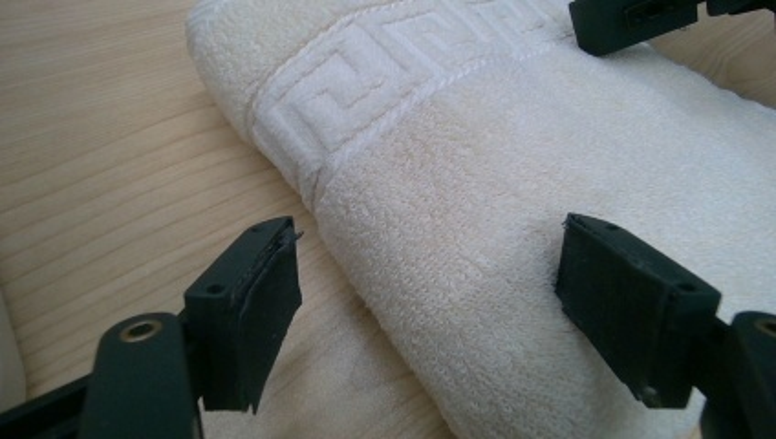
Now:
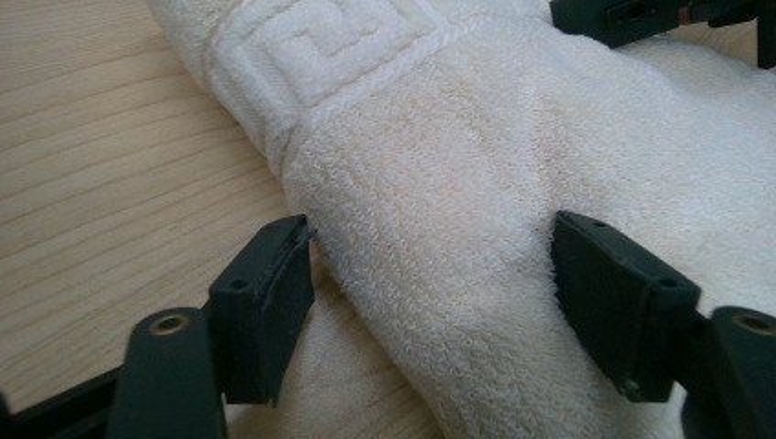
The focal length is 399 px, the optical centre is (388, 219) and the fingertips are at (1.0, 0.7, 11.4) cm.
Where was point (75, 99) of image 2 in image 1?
[143, 153]
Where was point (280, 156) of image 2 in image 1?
[312, 193]
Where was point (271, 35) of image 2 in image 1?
[299, 96]
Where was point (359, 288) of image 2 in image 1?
[376, 304]
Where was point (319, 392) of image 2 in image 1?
[353, 395]
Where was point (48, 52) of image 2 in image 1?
[120, 115]
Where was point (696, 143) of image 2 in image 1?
[681, 165]
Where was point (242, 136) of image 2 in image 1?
[279, 177]
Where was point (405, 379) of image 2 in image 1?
[420, 384]
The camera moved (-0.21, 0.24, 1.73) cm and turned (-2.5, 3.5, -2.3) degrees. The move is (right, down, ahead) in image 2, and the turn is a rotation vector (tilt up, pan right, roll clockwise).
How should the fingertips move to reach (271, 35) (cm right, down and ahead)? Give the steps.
In image 1: (299, 96)
Lens distortion: small
Corrected for the turn = (299, 96) rotated by (2.5, -3.5, 2.3) degrees = (277, 70)
Parallax in y = 70 - 35 = 35 px
Pixels from centre = 70 - 219 = -149 px
Depth = (focal length * move down - pixels from centre * move ahead) / parallax = (399 * 0.24 - (-149) * 1.73) / 35 = (95.76 - (-257.77)) / 35 = 353.53 / 35 = 10.1 cm
Right of the camera = (x - centre x) * depth / focal length = (271 - 388) * 10.1 / 399 = -3.0 cm
Down from the camera = (y - centre y) * depth / focal length = (35 - 219) * 10.1 / 399 = -4.7 cm
From the fingertips = (right, down, depth) - fingertips = (-3.0, -4.7, 10.1) - (1.0, 0.7, 11.4) = (-4.0, -5.4, -1.3) cm
Between the fingers? no
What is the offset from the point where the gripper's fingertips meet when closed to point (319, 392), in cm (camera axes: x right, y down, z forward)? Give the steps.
In image 1: (353, 395)
Lens distortion: small
Corrected for the turn = (353, 395) rotated by (2.5, -3.5, 2.3) degrees = (322, 374)
Parallax in y = 374 - 392 = -18 px
Pixels from centre = 374 - 219 = 155 px
Depth = (focal length * move down - pixels from centre * move ahead) / parallax = (399 * 0.24 - 155 * 1.73) / (-18) = (95.76 - 268.15) / (-18) = -172.39 / (-18) = 9.6 cm
Right of the camera = (x - centre x) * depth / focal length = (319 - 388) * 9.6 / 399 = -1.7 cm
Down from the camera = (y - centre y) * depth / focal length = (392 - 219) * 9.6 / 399 = 4.2 cm
From the fingertips = (right, down, depth) - fingertips = (-1.7, 4.2, 9.6) - (1.0, 0.7, 11.4) = (-2.7, 3.5, -1.8) cm
Between the fingers? no
